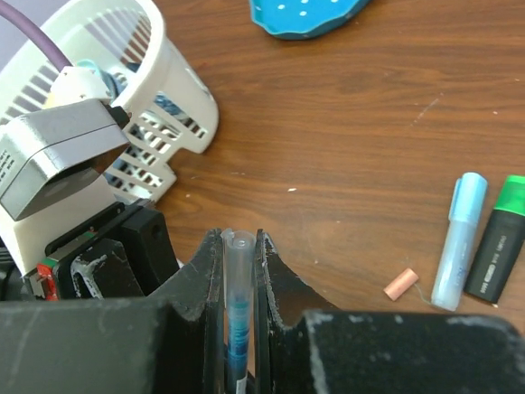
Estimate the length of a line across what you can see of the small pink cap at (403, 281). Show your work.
Actual size: about 3.0 cm
Endpoints: (388, 296), (414, 272)
Apparent size = sqrt((414 - 388)^2 + (296 - 272)^2) = 35 px
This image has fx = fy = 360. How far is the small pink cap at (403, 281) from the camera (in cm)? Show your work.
Depth = focal length * actual size / apparent size = 360 * 3.0 / 35 = 30.9 cm
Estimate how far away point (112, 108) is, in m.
0.15
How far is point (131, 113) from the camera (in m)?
0.36
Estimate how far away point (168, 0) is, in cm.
69.6
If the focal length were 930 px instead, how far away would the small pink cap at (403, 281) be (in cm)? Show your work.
Depth = focal length * actual size / apparent size = 930 * 3.0 / 35 = 79.7 cm
